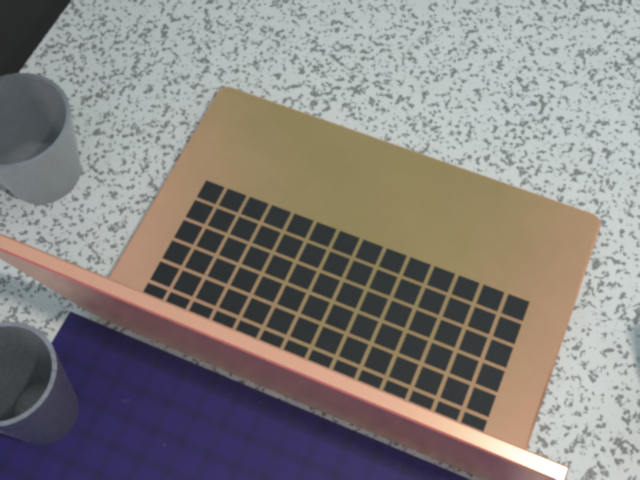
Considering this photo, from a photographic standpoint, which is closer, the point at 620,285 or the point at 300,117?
the point at 620,285

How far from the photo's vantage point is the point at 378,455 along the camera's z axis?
1.967 ft

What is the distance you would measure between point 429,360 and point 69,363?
25.9cm

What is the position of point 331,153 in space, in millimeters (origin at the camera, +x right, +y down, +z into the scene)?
(9, -69, 695)

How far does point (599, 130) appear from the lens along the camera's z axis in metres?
0.713

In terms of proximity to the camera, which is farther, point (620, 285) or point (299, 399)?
point (620, 285)

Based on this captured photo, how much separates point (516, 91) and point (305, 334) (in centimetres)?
28.0

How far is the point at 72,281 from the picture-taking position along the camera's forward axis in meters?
0.446

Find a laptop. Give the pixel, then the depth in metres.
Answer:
(351, 281), 0.645 metres

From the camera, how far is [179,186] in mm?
685

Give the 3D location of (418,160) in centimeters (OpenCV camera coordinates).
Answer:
(7.8, -6.3, 69.1)

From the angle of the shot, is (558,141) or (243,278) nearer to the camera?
(243,278)

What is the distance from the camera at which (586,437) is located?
602mm

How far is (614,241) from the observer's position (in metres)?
0.668

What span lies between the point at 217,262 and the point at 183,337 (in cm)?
16.3

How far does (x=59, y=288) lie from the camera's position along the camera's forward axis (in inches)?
21.00

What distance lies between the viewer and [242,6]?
2.560ft

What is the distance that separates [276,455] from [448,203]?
0.229 metres
